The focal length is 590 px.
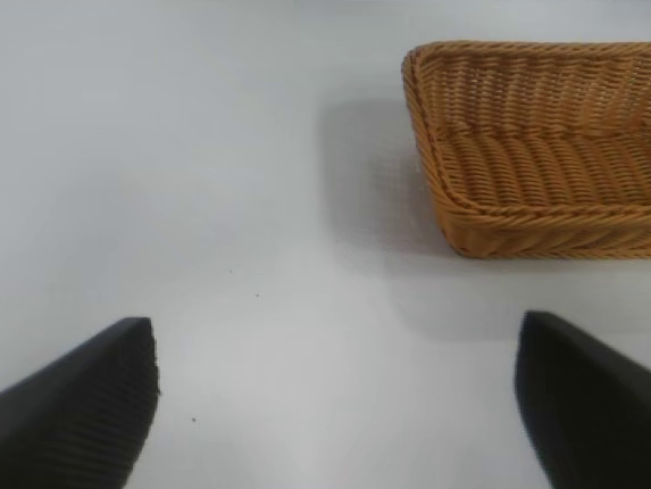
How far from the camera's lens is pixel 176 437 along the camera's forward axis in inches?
14.20

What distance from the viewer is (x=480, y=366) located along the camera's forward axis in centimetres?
39.8

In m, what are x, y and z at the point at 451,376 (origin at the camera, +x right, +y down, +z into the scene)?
(0.084, 0.088, 0.392)

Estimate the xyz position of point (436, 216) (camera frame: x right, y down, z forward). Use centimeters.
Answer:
(7.8, -2.0, 41.1)

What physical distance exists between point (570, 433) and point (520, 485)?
28.5 centimetres

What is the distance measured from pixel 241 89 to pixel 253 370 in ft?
0.947

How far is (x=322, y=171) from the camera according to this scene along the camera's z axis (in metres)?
0.501

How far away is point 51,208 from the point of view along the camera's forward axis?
0.461 metres

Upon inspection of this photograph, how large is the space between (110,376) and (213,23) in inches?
23.00

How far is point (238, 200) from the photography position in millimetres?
476

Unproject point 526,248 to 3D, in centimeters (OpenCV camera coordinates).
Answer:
(14.4, 0.3, 41.7)

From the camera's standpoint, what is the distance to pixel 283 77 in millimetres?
574

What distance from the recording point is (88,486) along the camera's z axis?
0.315ft

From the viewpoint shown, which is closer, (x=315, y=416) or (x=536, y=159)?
(x=315, y=416)

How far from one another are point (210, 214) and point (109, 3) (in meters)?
0.317

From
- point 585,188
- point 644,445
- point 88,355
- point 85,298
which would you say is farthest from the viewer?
point 585,188

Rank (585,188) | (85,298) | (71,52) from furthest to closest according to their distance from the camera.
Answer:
(71,52) → (585,188) → (85,298)

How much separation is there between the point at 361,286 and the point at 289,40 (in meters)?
0.309

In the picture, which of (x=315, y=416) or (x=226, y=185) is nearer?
(x=315, y=416)

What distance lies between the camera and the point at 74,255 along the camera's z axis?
17.18 inches

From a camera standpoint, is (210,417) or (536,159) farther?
(536,159)

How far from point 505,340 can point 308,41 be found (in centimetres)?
37.3

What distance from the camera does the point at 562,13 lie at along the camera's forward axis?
67.3 cm
